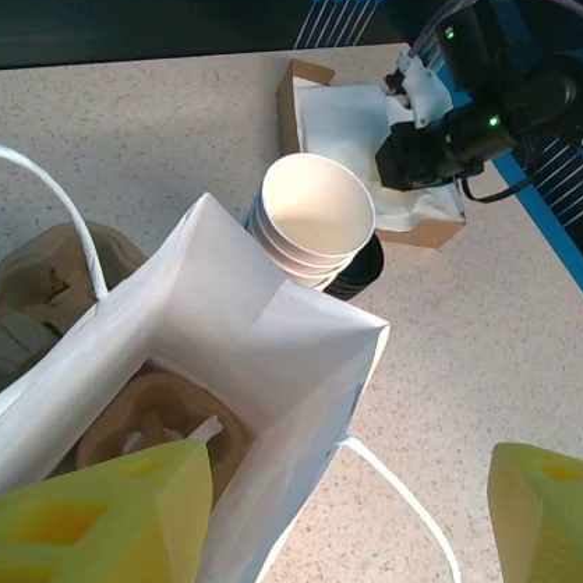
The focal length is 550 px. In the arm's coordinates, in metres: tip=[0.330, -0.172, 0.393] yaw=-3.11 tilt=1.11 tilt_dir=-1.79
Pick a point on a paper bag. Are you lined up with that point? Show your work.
Paper bag: pixel (244, 354)
Where the gripper would land if it went straight down: (111, 581)
Offset right in the image ≈ 0.036 m
Offset up in the image ≈ 0.116 m
Image right, in the arm's axes = (cos(yaw), sin(yaw)) = (cos(-3.11), sin(-3.11)) = (-1.000, -0.032)
Image up, in the arm's axes = (-sin(yaw), cos(yaw)) = (0.032, -1.000)
Move = offset right · image right + offset up · image up = 0.036 · (-1.000, -0.032) + 0.116 · (0.032, -1.000) = (-0.032, -0.117) m
Target = tip + move = (0.330, -0.172) + (-0.032, -0.117) = (0.298, -0.289) m
Distance to move = √((-0.032)² + (-0.117)²) = 0.121 m
Lined up (within 0.02 m)? 0.121 ≥ 0.02, so no
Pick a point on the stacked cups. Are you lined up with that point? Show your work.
Stacked cups: pixel (314, 208)
Where the gripper would land if it went straight down: (111, 581)
Offset right in the image ≈ 0.085 m
Offset up in the image ≈ 0.266 m
Image right, in the arm's axes = (cos(yaw), sin(yaw)) = (cos(-3.11), sin(-3.11)) = (-1.000, -0.032)
Image up, in the arm's axes = (-sin(yaw), cos(yaw)) = (0.032, -1.000)
Move = offset right · image right + offset up · image up = 0.085 · (-1.000, -0.032) + 0.266 · (0.032, -1.000) = (-0.076, -0.269) m
Target = tip + move = (0.330, -0.172) + (-0.076, -0.269) = (0.254, -0.441) m
Distance to move = √((-0.076)² + (-0.269)²) = 0.280 m
Lined up (within 0.02 m)? 0.280 ≥ 0.02, so no
